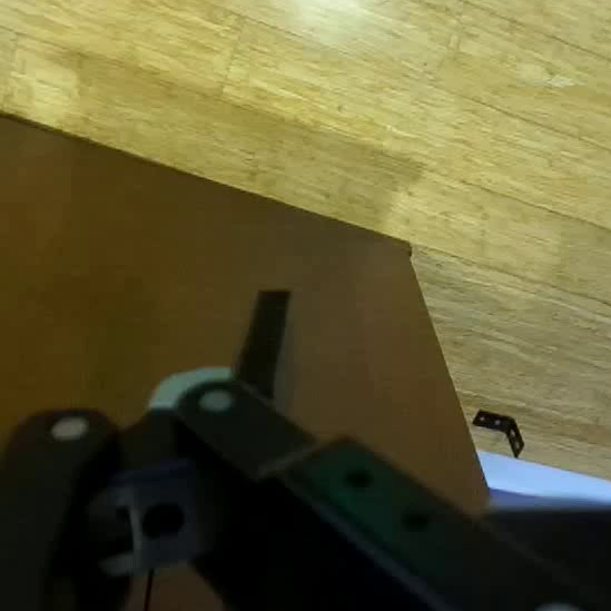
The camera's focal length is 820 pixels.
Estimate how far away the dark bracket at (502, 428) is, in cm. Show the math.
Physical size ≈ 12.4 cm
Opposite edges: (479, 410), (523, 445)
Size in the image = √((523 − 479)² + (445 − 410)²) = 56 px
Depth = focal length × physical size ÷ size in the image = 820 × 12.4 ÷ 56 = 181.6 cm
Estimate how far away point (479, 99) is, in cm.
136.9
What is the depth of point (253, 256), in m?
1.19
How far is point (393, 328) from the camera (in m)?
1.16
